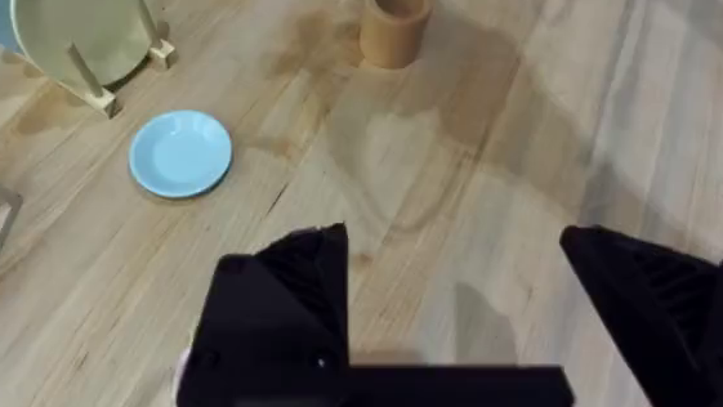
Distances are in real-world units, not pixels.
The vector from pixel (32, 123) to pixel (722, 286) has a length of 44.6 cm.
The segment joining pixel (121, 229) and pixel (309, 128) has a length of 16.9 cm.
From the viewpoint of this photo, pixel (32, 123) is 37.3 cm away.
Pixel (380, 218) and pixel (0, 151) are 30.3 cm apart.
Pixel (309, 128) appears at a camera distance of 40.2 cm.
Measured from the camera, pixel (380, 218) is 37.5 cm away.
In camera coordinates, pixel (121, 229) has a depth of 34.7 cm.
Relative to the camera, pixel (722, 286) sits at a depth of 11.5 cm.
